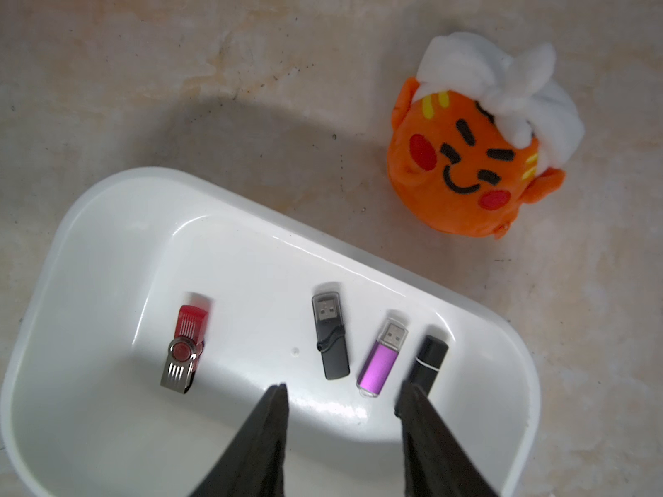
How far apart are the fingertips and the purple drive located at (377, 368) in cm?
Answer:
10.6 cm.
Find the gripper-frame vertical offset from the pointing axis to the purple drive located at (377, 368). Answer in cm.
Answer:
Down by 7.0 cm.
